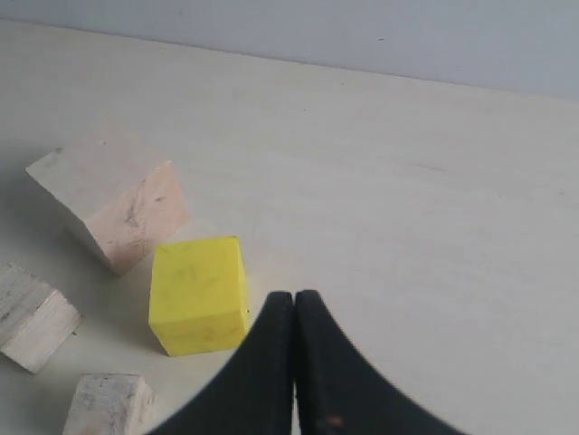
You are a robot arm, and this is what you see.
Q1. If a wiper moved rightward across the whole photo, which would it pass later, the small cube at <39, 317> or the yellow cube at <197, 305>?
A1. the yellow cube

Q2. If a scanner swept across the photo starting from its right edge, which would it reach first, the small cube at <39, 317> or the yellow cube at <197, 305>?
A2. the yellow cube

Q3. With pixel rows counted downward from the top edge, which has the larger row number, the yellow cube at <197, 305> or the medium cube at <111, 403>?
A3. the medium cube

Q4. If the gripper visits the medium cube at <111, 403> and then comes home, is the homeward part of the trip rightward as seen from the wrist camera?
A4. yes

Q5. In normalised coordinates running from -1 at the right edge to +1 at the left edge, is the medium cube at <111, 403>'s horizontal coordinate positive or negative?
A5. positive

